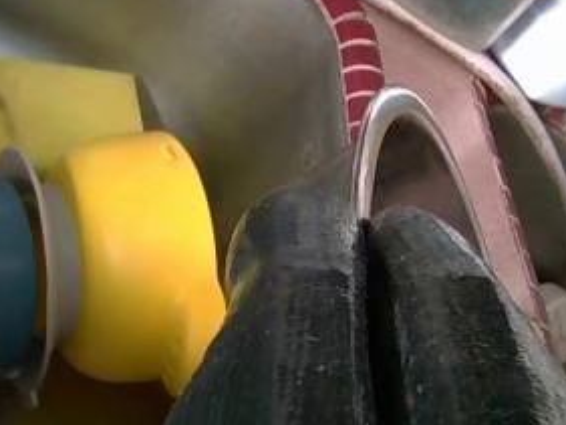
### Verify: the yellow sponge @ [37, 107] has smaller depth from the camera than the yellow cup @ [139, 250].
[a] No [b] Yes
a

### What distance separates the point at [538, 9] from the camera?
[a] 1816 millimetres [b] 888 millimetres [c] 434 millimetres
c

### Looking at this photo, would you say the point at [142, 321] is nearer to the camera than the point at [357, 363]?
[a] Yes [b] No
b

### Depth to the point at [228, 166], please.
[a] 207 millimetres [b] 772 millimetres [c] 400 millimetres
c

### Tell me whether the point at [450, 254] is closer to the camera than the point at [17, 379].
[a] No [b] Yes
b

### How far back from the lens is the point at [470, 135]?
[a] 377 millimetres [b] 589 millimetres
a

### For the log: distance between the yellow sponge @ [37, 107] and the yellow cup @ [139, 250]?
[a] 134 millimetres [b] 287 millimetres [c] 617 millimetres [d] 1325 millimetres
a

